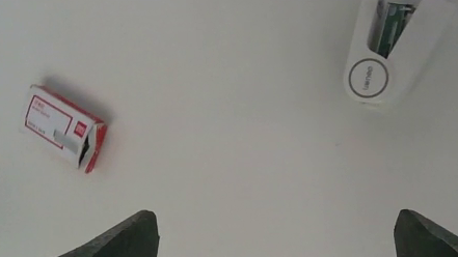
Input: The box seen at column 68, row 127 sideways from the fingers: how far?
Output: 15.1 centimetres to the left
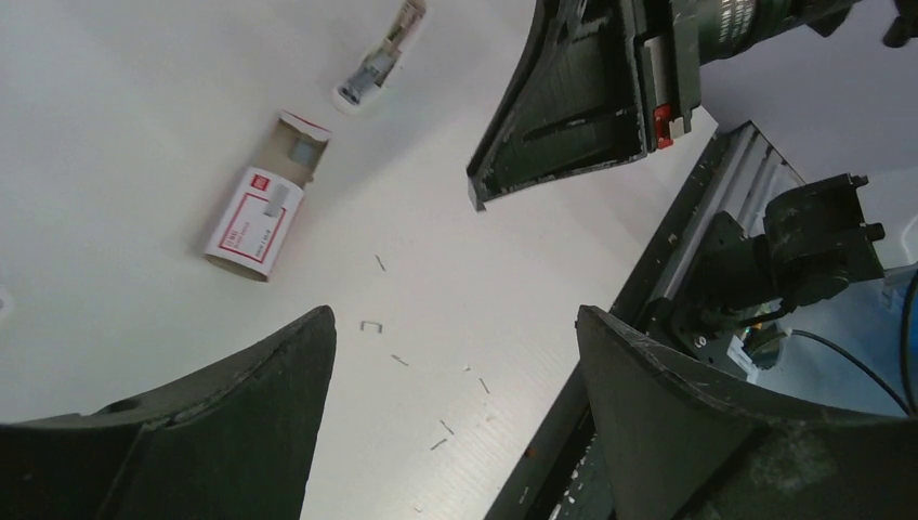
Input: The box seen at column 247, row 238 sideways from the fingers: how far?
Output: 12.8 centimetres to the left
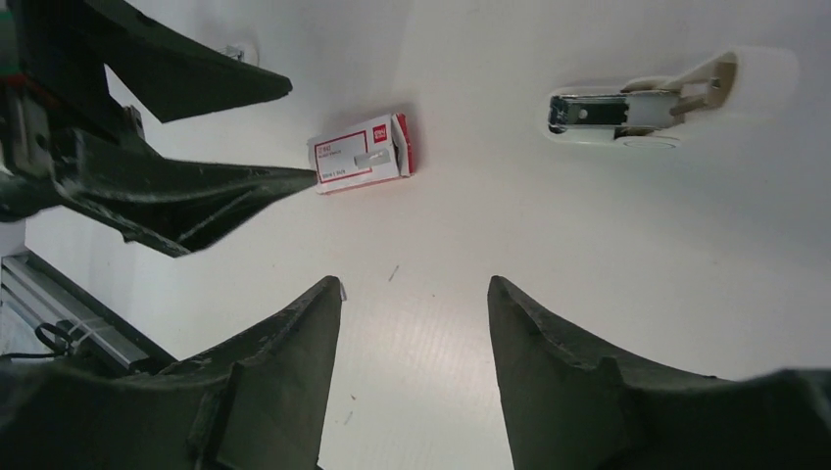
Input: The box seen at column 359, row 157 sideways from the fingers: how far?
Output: 3.5 centimetres to the left
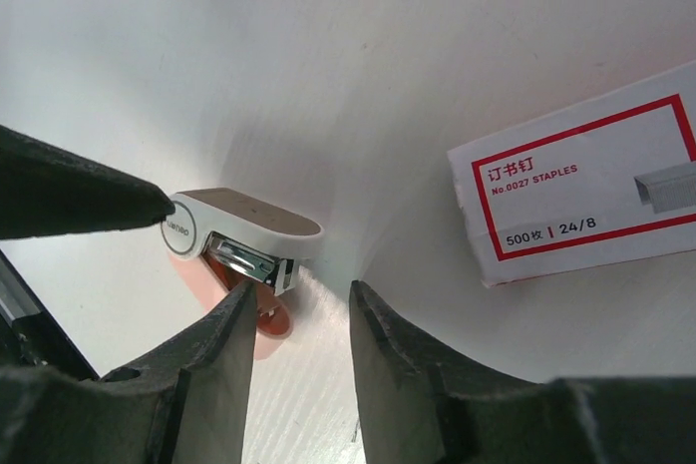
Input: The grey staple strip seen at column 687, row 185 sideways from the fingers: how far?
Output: 7.9 centimetres to the right
